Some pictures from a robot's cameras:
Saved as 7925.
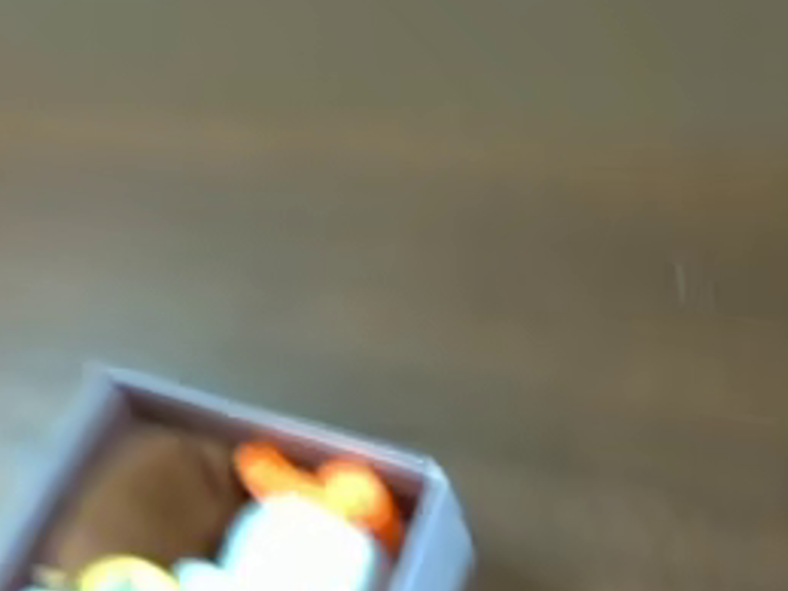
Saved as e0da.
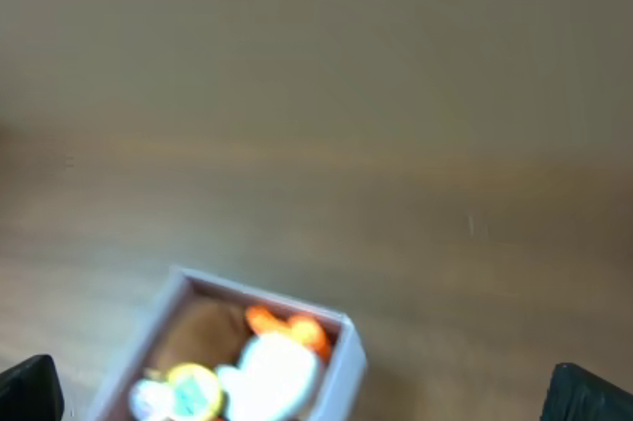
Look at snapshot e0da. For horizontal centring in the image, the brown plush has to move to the right.
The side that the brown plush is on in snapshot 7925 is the left.
